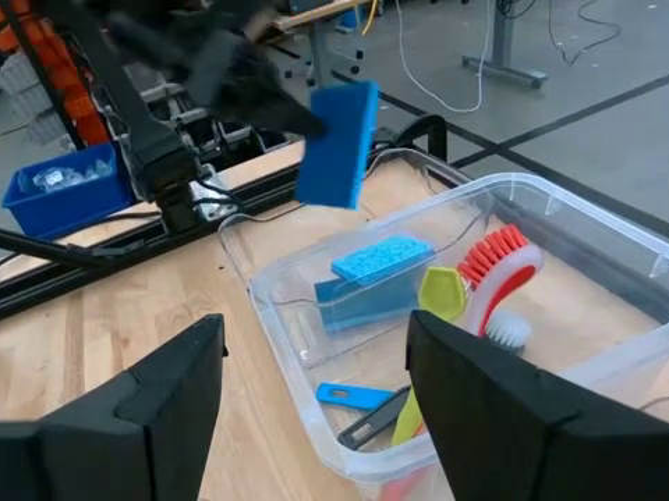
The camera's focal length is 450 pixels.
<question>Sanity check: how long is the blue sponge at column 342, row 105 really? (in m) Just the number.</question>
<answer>0.100</answer>
